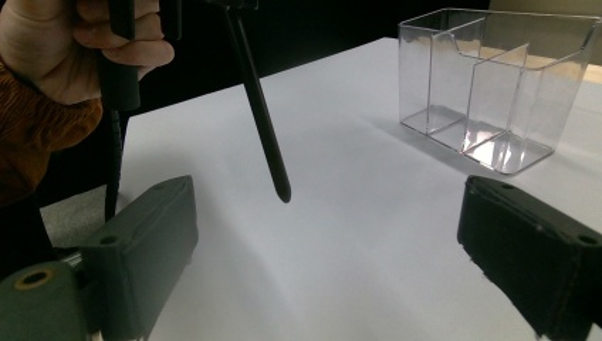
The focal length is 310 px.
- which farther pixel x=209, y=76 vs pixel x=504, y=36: pixel x=209, y=76
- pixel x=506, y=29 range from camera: 24.7 cm
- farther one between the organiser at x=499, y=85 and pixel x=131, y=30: the organiser at x=499, y=85
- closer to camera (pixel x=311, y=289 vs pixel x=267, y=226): pixel x=311, y=289
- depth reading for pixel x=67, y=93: 21.2 cm
